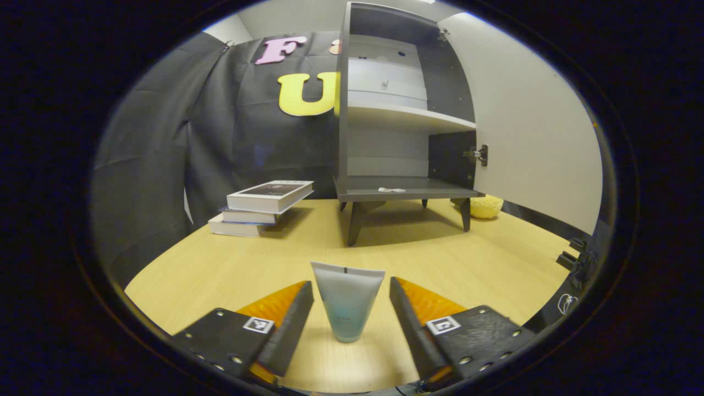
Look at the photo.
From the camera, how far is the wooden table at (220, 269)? 280 millimeters.
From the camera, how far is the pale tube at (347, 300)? 120 millimeters.
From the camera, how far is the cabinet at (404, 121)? 422 millimeters.
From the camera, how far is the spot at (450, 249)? 374 millimeters.
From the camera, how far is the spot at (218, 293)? 208 millimeters.
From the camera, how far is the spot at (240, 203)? 419 millimeters.
